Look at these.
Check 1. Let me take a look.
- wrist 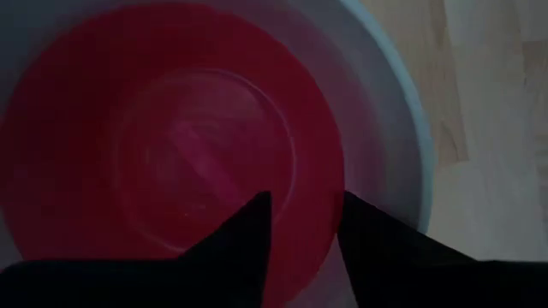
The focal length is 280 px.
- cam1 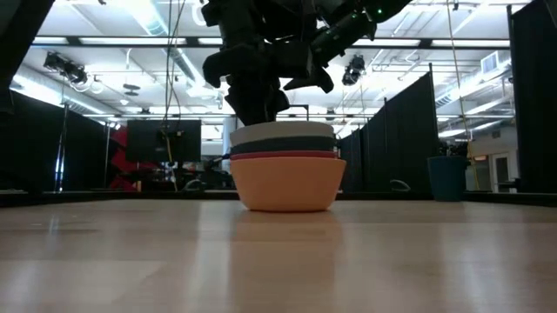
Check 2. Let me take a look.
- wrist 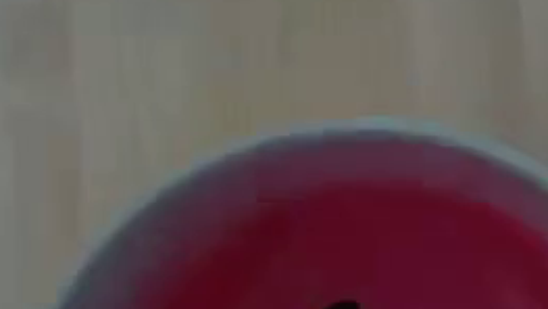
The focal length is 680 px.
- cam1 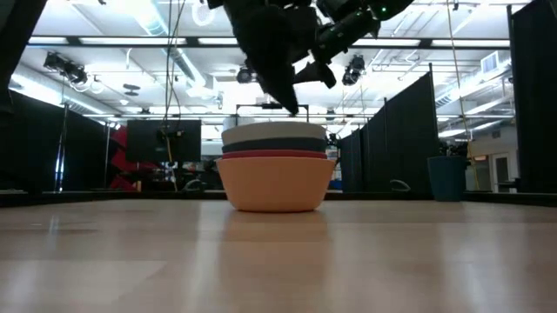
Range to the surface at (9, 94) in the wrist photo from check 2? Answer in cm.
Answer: 28.3
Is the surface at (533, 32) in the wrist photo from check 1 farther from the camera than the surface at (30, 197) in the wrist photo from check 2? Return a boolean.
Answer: False
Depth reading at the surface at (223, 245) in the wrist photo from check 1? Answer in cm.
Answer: 6.4
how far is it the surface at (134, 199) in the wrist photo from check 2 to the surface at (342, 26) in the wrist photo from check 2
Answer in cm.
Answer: 10.2
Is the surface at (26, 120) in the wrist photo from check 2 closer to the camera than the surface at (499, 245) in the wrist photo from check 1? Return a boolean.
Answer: False
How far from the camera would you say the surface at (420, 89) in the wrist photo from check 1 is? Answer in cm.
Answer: 17.7
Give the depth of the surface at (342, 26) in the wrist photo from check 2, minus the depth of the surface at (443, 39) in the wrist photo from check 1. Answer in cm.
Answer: 8.7
